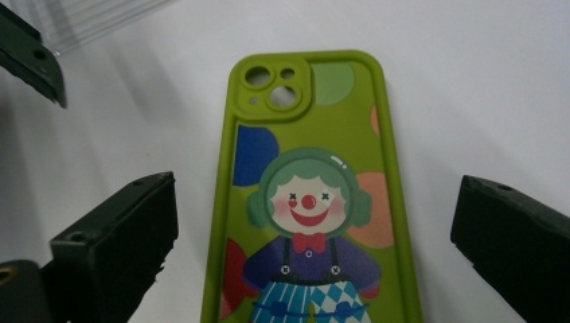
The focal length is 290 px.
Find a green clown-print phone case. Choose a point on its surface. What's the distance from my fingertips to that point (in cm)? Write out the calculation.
Where the fingertips would meet: at (307, 178), depth: about 11.2 cm
Green clown-print phone case: at (311, 264), depth: about 10.7 cm
Forward = object depth - fingertip depth = 10.7 - 11.2 = -0.5 cm
Right of the fingertips: about 0.1 cm
Down from the fingertips: about 3.1 cm
Total distance = sqrt(forward^2 + right^2 + down^2) = sqrt((-0.5)^2 + 0.1^2 + 3.1^2) = 3.1 cm
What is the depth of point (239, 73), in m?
0.147
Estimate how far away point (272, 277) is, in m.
0.106
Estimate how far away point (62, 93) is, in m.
0.100
